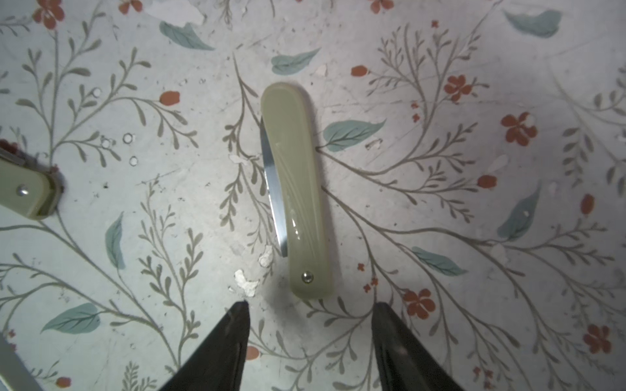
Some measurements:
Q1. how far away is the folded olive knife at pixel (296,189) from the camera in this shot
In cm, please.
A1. 11.0 centimeters

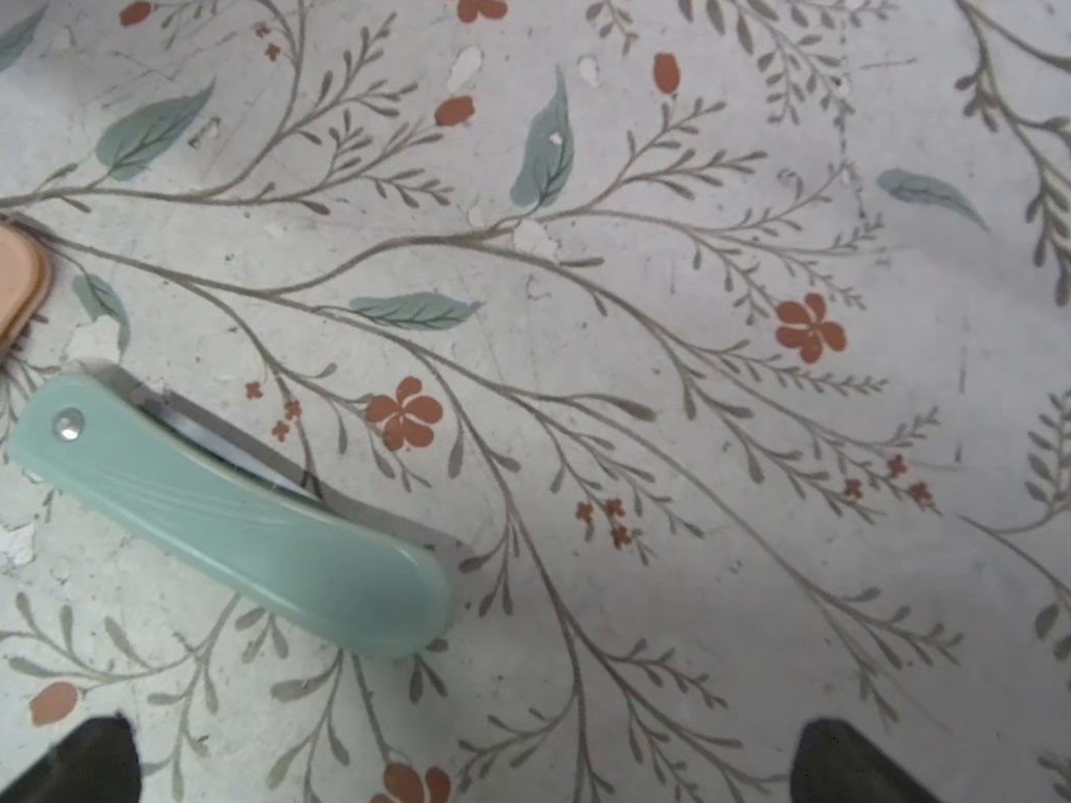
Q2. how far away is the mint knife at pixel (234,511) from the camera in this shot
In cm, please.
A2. 14.1 centimeters

